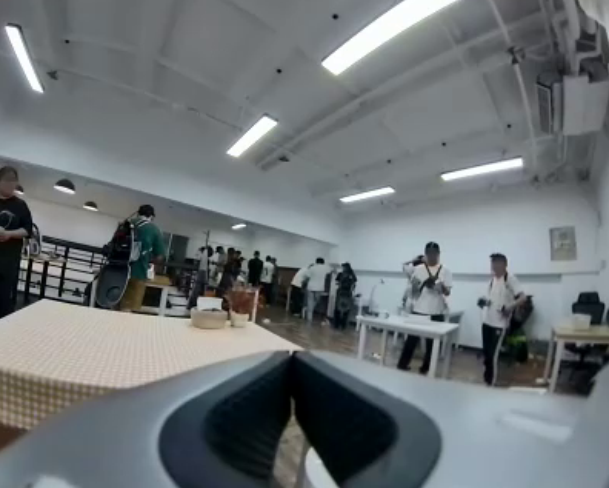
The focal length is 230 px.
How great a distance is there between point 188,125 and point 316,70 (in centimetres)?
262.1

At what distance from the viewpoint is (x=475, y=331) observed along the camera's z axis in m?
3.720

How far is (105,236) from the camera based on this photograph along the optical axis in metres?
3.990

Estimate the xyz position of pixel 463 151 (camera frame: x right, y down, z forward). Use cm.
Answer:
(268.6, -150.8, 335.1)

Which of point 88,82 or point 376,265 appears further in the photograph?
point 376,265

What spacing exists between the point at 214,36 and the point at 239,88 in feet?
2.855

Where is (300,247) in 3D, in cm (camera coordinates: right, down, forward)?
(-10.2, 8.6, 634.4)

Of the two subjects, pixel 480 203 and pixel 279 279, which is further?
pixel 279 279

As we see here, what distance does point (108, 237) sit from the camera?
4.034m

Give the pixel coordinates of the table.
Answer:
[65,357]

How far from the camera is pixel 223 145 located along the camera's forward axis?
4249mm

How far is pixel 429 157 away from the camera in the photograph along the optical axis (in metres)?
3.719

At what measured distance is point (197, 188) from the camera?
13.074 ft

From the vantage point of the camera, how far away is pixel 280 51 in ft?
7.500

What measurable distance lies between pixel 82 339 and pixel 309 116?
3.737 m

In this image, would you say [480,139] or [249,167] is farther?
[249,167]

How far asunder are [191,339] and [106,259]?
6.440 feet

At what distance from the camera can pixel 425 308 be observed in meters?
2.491
